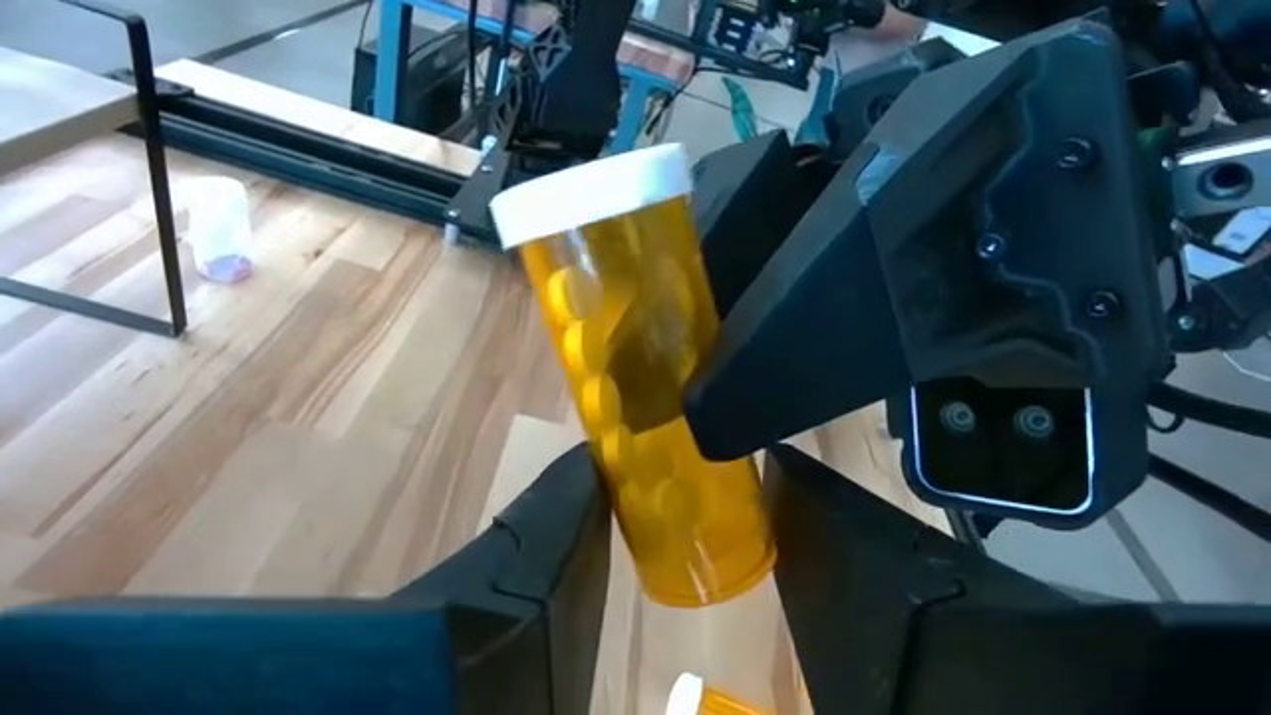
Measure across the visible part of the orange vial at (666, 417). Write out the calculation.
Actual span: about 6.5 cm
Edge pixels: (582, 165), (727, 599)
Span in the image = sqrt((727 - 582)^2 + (599 - 165)^2) = 458 px
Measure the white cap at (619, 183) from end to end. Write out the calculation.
Actual span: about 2.7 cm
Edge pixels: (495, 221), (687, 163)
Span in the image = sqrt((687 - 495)^2 + (221 - 163)^2) = 201 px
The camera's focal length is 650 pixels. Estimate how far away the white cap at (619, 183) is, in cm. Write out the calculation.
Depth = focal length * actual span / span in the image = 650 * 2.7 / 201 = 8.7 cm
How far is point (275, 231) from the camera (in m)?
0.50
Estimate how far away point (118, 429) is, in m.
0.33
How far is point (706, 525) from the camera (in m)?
0.09
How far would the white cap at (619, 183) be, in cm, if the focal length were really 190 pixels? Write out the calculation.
Depth = focal length * actual span / span in the image = 190 * 2.7 / 201 = 2.6 cm
